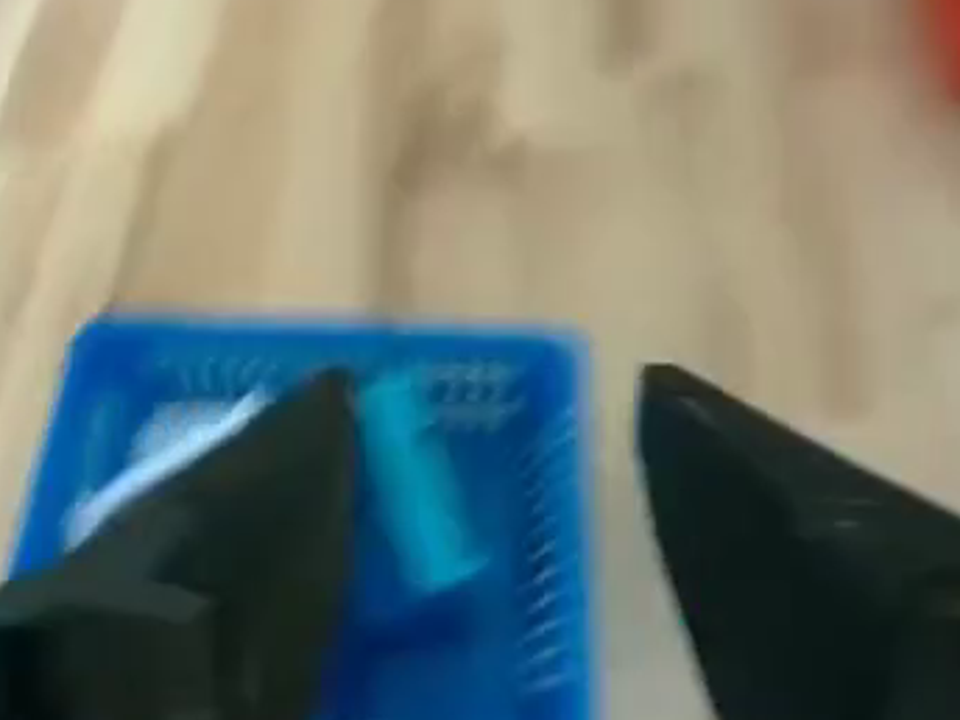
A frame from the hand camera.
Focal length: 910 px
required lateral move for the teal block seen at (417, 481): left
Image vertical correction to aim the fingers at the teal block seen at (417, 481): down
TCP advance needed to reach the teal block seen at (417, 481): 11.9 cm
